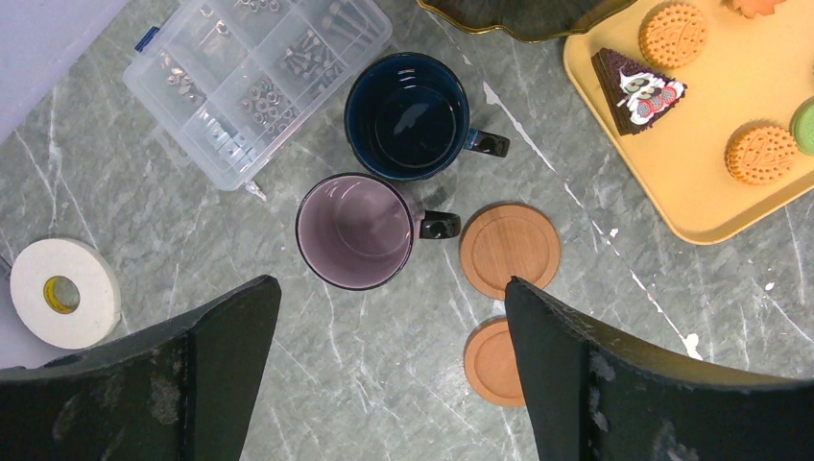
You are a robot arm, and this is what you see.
Query: Within the frame, could more equal-width items be lined up side by side to the left of the yellow tray at (747, 79) than to its right?
Result: yes
Query: Want the yellow tray at (747, 79) closer to the image centre? Push it from which side, left or right?
Result: right
Query: Reading the picture as a north-up map, is the mauve mug at (360, 223) further north than the navy mug at (408, 132)?
Result: no
